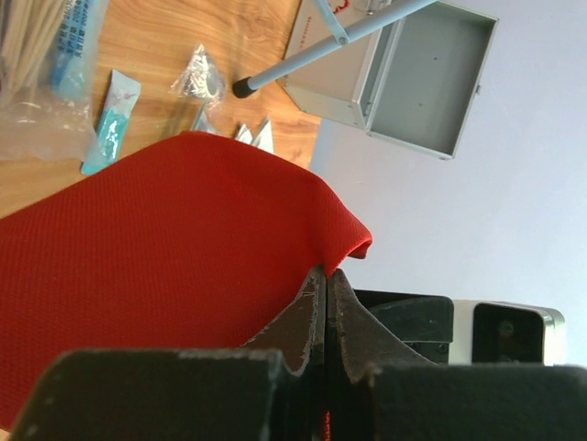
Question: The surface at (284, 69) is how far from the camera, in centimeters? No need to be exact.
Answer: 39

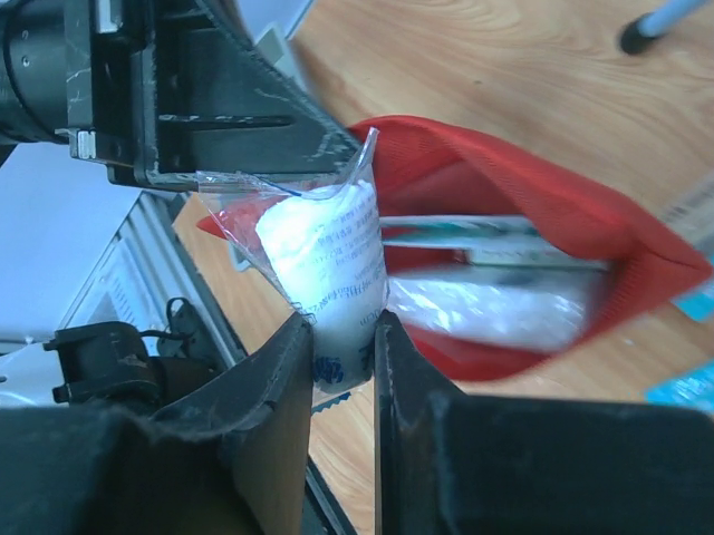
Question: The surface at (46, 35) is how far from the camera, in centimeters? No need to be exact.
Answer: 18

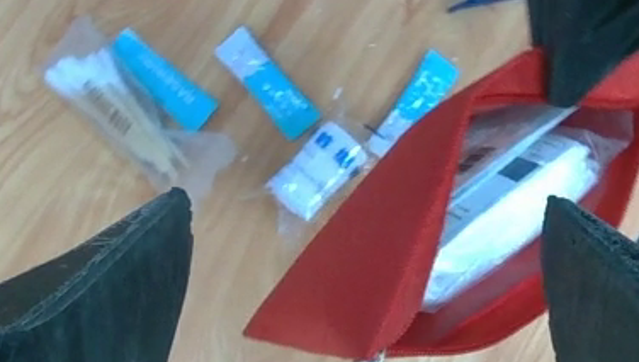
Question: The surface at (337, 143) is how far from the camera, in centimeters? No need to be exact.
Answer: 43

